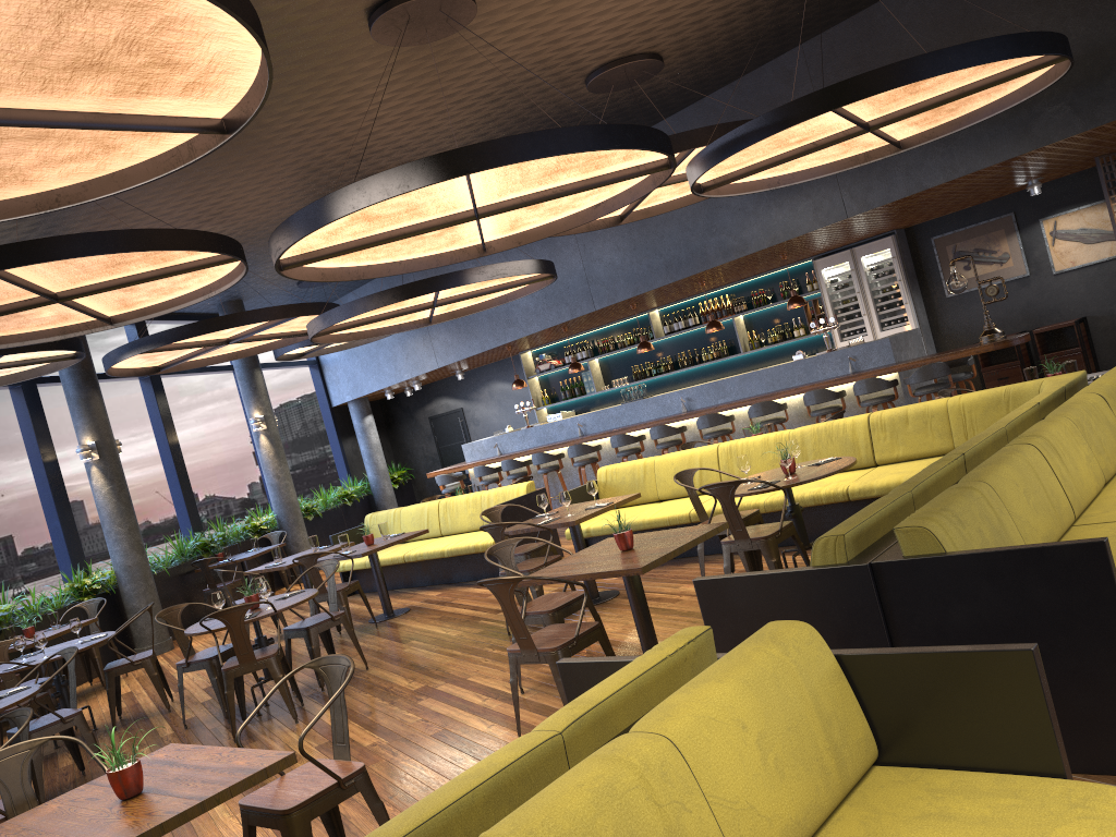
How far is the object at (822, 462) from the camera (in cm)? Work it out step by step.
Opposite edges: (805, 466), (839, 457)
Physical size ≈ 25.0 cm
Size in pixels = √((839 − 805)² + (466 − 457)²) = 35 px
Focal length ≈ 970 px
Distance from the camera = focal length × physical size / size in pixels = 970 × 25.0 / 35 = 692.9 cm
